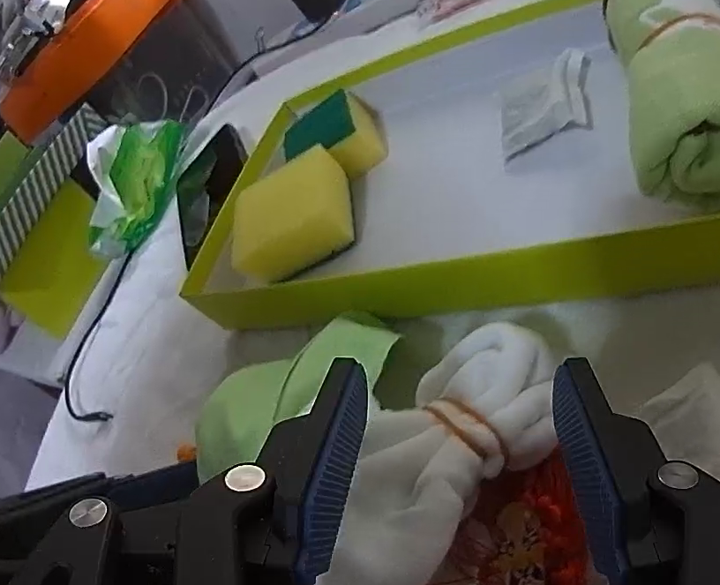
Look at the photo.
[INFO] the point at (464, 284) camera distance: 172 millimetres
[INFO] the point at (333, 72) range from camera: 410 millimetres
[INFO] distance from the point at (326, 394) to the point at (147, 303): 321 millimetres
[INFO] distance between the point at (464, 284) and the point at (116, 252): 396 millimetres
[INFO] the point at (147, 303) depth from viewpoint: 389 millimetres
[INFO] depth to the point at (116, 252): 468 millimetres
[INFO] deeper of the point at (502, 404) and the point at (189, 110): the point at (189, 110)
